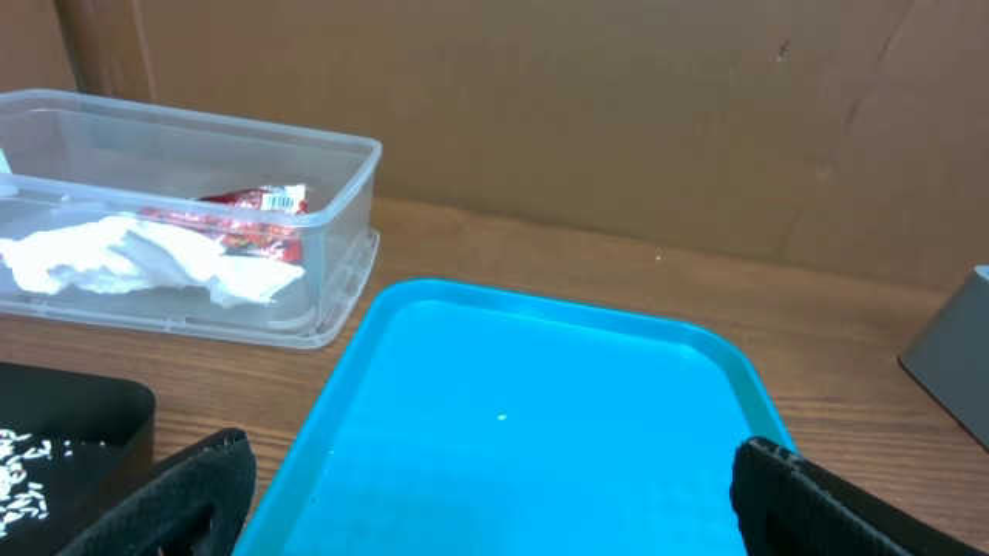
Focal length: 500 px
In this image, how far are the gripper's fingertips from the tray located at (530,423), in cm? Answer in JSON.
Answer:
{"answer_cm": 24}
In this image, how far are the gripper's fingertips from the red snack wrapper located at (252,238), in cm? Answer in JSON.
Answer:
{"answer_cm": 28}
